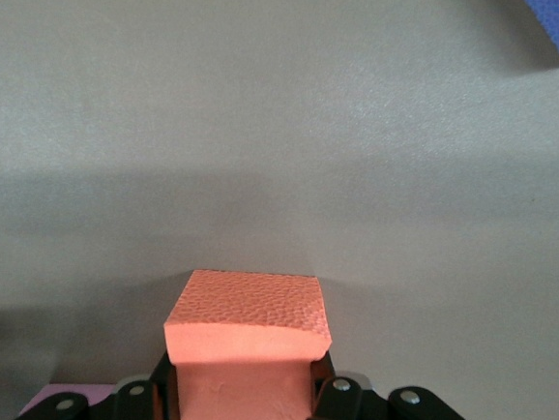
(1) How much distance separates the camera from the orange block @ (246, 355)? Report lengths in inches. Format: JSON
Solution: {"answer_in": 5.0}
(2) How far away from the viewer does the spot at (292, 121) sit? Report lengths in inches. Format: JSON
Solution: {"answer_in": 6.9}
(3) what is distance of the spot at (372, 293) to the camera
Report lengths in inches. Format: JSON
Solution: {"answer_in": 7.4}
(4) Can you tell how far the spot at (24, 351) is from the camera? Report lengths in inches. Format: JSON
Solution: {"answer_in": 7.4}
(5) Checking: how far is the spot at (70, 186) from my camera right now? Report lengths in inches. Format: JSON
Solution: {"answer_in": 7.0}
